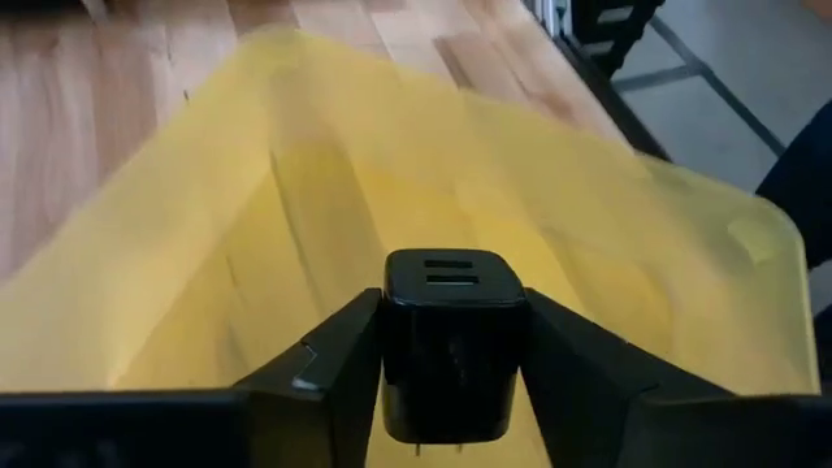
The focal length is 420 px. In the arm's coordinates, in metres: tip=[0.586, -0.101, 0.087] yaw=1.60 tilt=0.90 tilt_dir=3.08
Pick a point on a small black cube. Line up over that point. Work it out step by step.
Small black cube: at (454, 341)
Going straight down, the gripper lands at: (457, 311)
Gap right in the image ≈ -0.004 m
Gap up in the image ≈ -0.013 m
Image right, in the arm's axes = (cos(yaw), sin(yaw)) = (cos(1.60), sin(1.60)) = (-0.029, 1.000)
Image up, in the arm's axes = (-sin(yaw), cos(yaw)) = (-1.000, -0.029)
Move = gap right × image right + gap up × image up = -0.004 × (-0.029, 1.000) + (-0.013) × (-1.000, -0.029) = (0.013, -0.004) m
Target = tip + move = (0.586, -0.101) + (0.013, -0.004) = (0.599, -0.105) m
Distance to move = √(0.013² + (-0.004)²) = 0.014 m
Lined up to begin with (within 0.02 m)? 0.014 < 0.02, so yes
